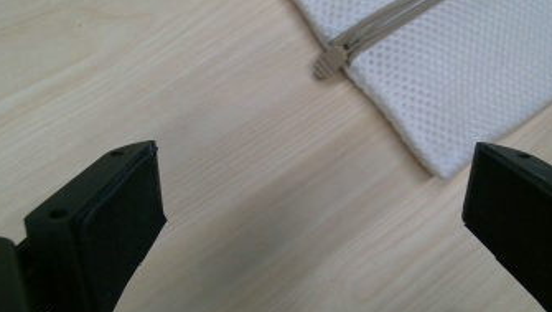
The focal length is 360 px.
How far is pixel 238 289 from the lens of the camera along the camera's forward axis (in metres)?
0.153

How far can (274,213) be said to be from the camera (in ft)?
0.531

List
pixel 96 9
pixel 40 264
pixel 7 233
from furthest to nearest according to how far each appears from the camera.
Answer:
pixel 96 9 > pixel 7 233 > pixel 40 264

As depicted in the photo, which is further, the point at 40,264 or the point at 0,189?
the point at 0,189

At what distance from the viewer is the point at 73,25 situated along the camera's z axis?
0.558 feet

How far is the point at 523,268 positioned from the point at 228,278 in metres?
0.111

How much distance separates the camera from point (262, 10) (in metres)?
0.184

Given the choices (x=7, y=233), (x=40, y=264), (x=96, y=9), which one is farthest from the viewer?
(x=96, y=9)

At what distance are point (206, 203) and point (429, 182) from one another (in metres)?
0.107

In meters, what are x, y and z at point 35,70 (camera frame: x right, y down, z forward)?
(-0.108, -0.039, 0.164)

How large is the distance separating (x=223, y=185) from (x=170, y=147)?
0.029 metres

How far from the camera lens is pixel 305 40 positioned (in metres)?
0.183

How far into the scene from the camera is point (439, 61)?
0.187 m

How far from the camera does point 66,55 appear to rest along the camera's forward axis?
0.167 meters

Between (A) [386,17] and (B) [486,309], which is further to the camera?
(A) [386,17]

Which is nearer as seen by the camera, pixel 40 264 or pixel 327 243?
pixel 40 264

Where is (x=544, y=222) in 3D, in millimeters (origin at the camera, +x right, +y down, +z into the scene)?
(56, 14, 71)

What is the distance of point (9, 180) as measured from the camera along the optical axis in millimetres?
152

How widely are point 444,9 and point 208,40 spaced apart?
129 mm

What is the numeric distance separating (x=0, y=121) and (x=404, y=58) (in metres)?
0.191

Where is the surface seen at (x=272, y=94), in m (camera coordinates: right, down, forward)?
(-0.001, -0.030, 0.174)

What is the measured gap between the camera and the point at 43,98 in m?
0.161

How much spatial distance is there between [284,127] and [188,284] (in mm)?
81
